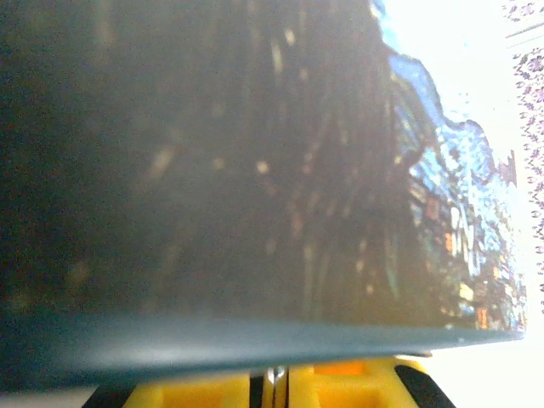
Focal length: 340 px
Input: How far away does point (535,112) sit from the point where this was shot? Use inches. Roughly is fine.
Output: Depth: 23 inches.
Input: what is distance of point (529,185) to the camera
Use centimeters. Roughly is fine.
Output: Close to 56 centimeters.
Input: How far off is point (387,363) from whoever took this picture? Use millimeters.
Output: Maybe 65 millimeters.
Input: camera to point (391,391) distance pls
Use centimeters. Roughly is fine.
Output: The depth is 6 centimeters.
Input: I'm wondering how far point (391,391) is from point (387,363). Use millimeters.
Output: Around 9 millimeters.
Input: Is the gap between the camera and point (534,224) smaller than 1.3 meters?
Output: yes
